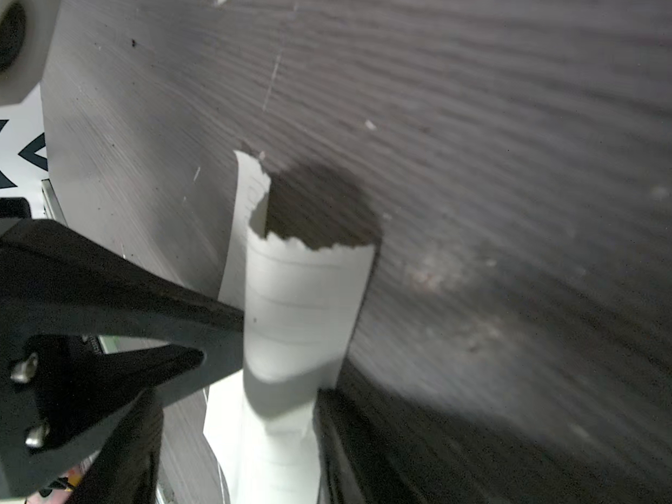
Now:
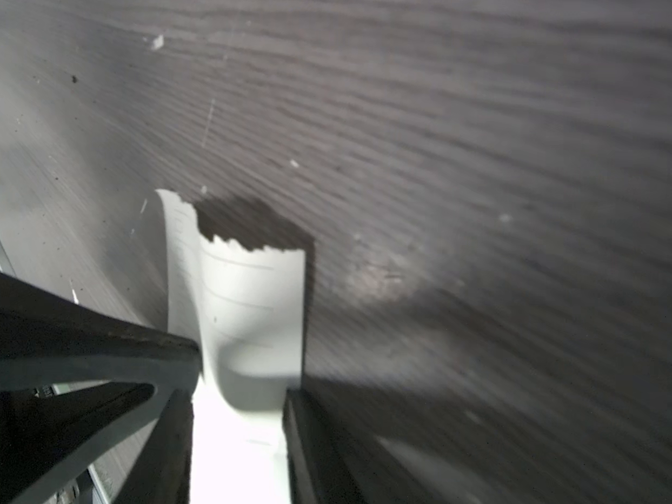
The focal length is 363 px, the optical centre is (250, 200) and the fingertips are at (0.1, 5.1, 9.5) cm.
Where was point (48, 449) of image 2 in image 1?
[99, 401]
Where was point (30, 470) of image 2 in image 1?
[81, 418]
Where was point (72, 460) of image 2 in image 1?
[121, 415]
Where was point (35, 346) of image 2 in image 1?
[90, 295]
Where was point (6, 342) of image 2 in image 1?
[60, 291]
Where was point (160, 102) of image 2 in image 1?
[220, 62]
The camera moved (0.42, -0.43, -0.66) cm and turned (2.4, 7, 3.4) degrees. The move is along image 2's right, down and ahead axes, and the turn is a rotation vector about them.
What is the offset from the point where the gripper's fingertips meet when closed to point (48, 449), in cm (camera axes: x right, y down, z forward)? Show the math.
Match in image 1: (99, 401)
Lens distortion: small
Corrected for the turn = (99, 401) rotated by (-2.4, -7, -3.4) degrees = (53, 445)
Shift in x = 53 - 48 = 5 px, too small to triangulate
Depth ≈ 11.8 cm
Right of the camera ≈ -6.5 cm
Down from the camera ≈ 7.5 cm
From the fingertips = (right, down, depth) - fingertips = (-6.5, 7.5, 11.8) - (0.1, 5.1, 9.5) = (-6.6, 2.4, 2.3) cm
Would closing now pinch that exact spot? no
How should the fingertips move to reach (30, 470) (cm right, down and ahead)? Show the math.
Match in image 1: (81, 418)
Lens distortion: small
Corrected for the turn = (81, 418) rotated by (-2.4, -7, -3.4) degrees = (33, 467)
Shift in x = 33 - 30 = 3 px, too small to triangulate
Depth ≈ 11.4 cm
Right of the camera ≈ -6.9 cm
Down from the camera ≈ 7.9 cm
From the fingertips = (right, down, depth) - fingertips = (-6.9, 7.9, 11.4) - (0.1, 5.1, 9.5) = (-7.0, 2.8, 1.9) cm
Would closing now pinch that exact spot? no
